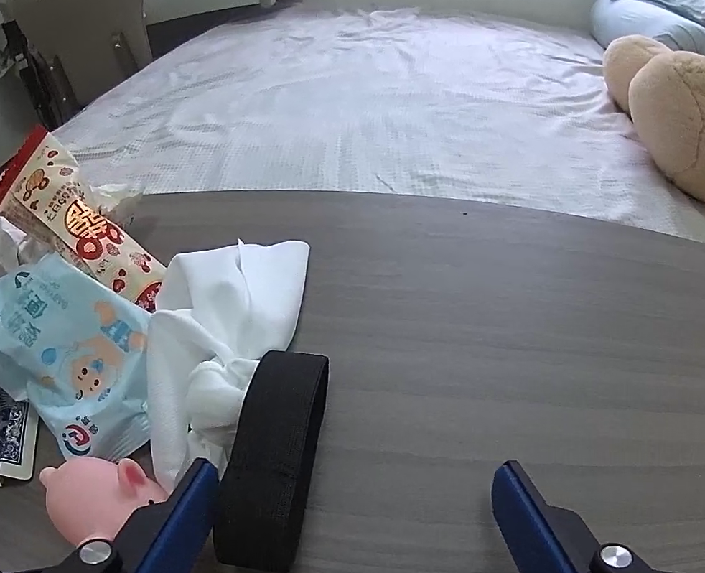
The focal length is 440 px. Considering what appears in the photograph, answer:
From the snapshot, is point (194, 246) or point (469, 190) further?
point (469, 190)

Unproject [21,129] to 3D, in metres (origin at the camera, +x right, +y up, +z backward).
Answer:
(-1.265, 0.664, -1.273)

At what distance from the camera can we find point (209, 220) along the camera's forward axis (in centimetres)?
23.1

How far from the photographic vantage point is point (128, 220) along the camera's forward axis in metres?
0.215

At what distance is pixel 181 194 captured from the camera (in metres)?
0.253

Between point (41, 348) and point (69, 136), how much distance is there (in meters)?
0.694

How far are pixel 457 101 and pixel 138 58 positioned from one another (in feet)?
3.088

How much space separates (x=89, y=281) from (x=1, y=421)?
71 mm

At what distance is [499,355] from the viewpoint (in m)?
0.159

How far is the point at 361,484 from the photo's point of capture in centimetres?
12.6

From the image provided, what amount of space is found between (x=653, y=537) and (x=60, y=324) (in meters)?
0.219

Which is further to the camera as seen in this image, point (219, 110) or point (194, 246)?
point (219, 110)

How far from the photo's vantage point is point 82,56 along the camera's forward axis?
3.261 ft

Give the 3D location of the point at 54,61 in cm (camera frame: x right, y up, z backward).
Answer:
(-89.9, 73.3, -99.4)

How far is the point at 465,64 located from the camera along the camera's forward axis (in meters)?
0.754

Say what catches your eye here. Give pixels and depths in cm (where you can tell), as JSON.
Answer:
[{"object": "table", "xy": [500, 373], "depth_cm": 15.3}, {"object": "black band", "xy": [278, 452]}]

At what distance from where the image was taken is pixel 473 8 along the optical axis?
133.1cm
